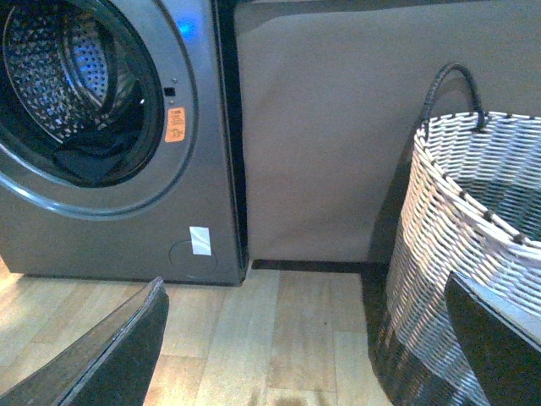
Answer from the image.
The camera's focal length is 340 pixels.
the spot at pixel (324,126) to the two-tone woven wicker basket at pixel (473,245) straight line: 11.8 inches.
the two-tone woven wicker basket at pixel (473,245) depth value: 14.1 inches.
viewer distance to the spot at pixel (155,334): 3.6 inches.
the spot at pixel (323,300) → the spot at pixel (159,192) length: 16.8 inches.
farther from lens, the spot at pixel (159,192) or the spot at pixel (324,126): The spot at pixel (159,192).
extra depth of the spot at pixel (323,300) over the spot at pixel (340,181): 5.6 inches.
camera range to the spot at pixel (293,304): 29.6 inches.
